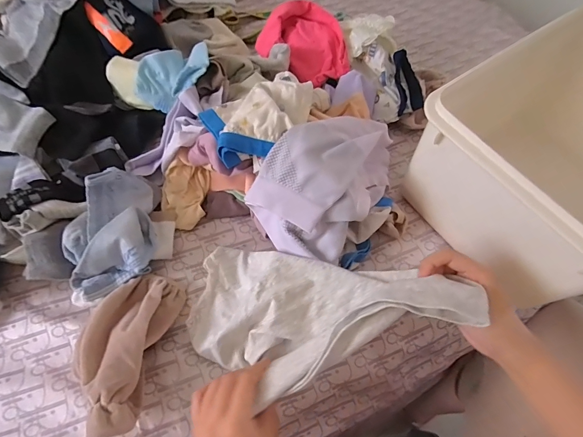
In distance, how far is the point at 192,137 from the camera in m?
0.466

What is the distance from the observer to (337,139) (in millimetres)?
421

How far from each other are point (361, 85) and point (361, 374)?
1.468 ft

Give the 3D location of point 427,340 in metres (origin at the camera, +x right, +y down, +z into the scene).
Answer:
(0.184, 0.164, 0.431)

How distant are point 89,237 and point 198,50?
29.2 centimetres

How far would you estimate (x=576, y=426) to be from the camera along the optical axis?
0.288 m

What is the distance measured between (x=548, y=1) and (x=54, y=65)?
1.330m

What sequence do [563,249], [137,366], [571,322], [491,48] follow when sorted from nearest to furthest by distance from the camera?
[563,249], [137,366], [571,322], [491,48]

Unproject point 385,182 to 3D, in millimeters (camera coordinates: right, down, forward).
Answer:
(134, -51, 463)

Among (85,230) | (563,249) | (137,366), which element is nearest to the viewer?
(563,249)

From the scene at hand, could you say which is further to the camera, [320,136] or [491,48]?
[491,48]

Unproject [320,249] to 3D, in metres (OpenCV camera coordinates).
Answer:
(0.037, 0.039, 0.414)

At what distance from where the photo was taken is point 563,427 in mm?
295

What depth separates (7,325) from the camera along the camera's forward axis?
42.5cm

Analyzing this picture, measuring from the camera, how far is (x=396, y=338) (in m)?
0.420

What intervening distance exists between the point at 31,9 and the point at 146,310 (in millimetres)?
500

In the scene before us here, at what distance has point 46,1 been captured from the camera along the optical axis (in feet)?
1.691

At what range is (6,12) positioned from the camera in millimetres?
534

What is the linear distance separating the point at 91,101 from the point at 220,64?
0.215 metres

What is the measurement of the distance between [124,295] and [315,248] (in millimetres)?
241

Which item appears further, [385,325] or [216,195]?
[216,195]

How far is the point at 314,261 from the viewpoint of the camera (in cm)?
39.6

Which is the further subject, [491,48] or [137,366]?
[491,48]
